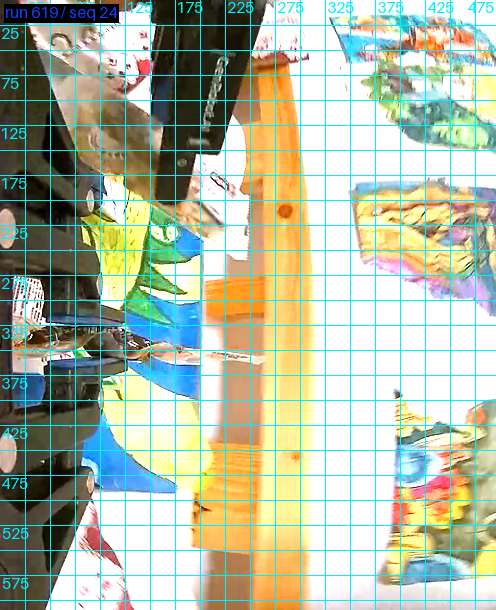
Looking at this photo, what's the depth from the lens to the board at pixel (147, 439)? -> 29.7 cm
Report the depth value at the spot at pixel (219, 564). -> 33.0 cm
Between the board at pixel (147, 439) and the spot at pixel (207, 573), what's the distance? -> 17.8 cm
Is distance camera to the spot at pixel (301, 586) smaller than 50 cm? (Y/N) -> Y
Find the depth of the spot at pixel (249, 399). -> 39.3 cm
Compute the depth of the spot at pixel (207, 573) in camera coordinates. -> 33.0 cm
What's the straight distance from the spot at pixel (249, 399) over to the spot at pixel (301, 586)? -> 20.4 cm
